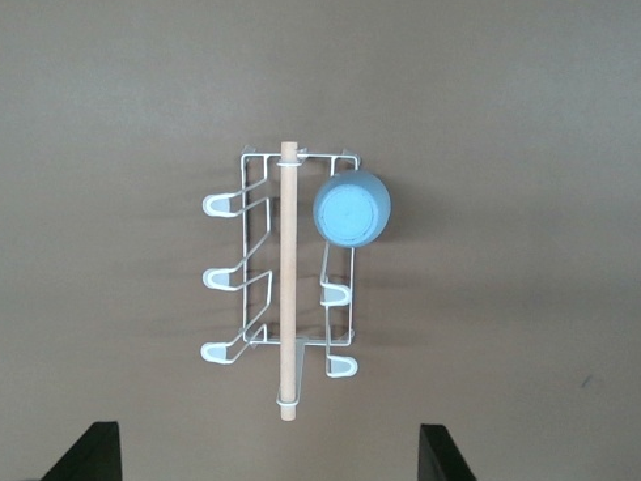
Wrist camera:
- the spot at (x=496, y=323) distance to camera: 617 millimetres
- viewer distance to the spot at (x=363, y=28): 559 millimetres
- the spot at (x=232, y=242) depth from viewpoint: 607 millimetres
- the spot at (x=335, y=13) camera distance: 556 millimetres
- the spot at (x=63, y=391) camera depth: 650 millimetres
